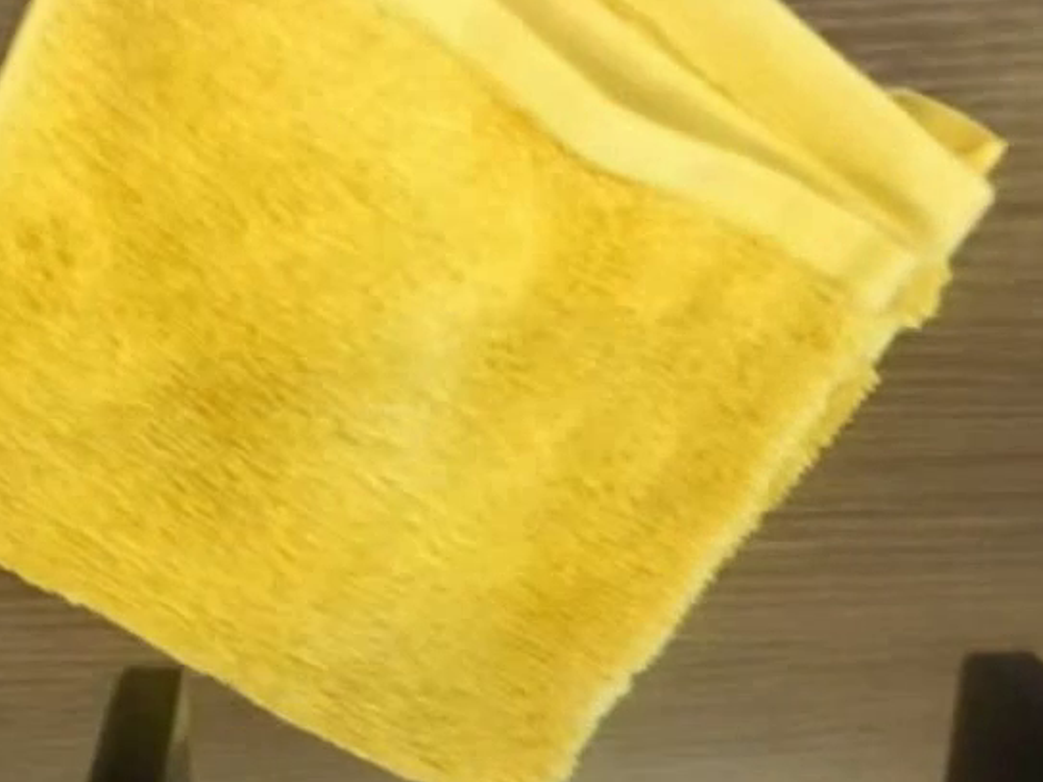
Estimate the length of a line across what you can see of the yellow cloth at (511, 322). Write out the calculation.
Real size ≈ 18.6 cm
Opposite edges: (7, 58), (800, 473)
Size in the image = √((800 − 7)² + (473 − 58)²) = 895 px
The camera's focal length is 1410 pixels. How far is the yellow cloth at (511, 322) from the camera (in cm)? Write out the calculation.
Distance from the camera = focal length × real size / size in the image = 1410 × 18.6 / 895 = 29.3 cm
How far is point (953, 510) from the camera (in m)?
0.326
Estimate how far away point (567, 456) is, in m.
0.308
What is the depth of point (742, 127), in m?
0.281
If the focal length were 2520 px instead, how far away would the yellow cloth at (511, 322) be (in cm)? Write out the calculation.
Distance from the camera = focal length × real size / size in the image = 2520 × 18.6 / 895 = 52.4 cm
